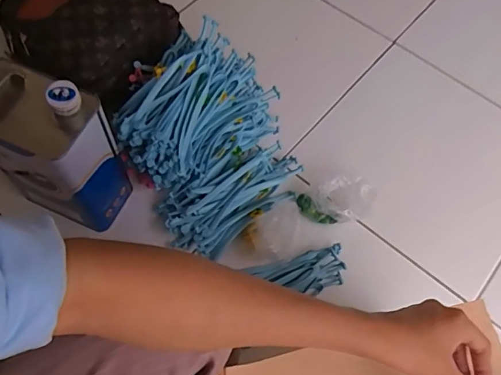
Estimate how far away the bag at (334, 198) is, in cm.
74.2
